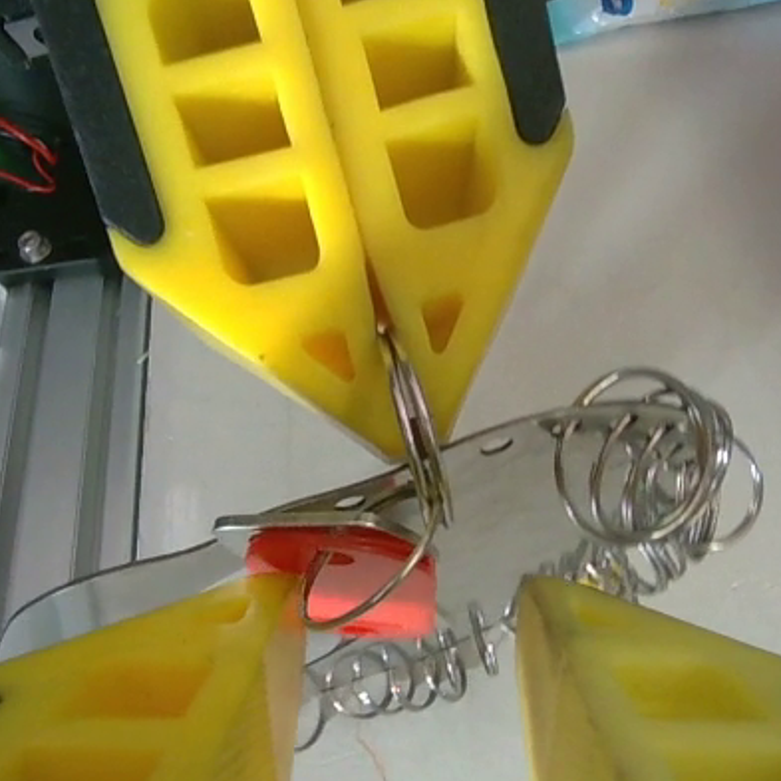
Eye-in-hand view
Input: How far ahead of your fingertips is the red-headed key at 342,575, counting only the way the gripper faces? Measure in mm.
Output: 8mm forward.
